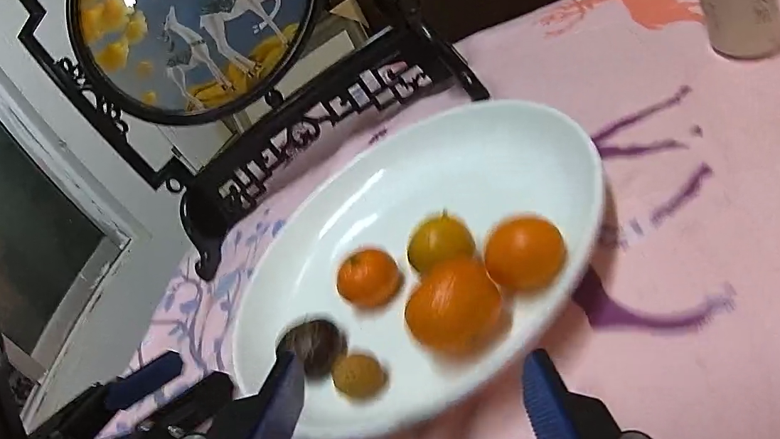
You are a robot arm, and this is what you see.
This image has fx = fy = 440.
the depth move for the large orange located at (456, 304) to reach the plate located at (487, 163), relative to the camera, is farther
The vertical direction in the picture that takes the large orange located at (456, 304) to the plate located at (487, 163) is up.
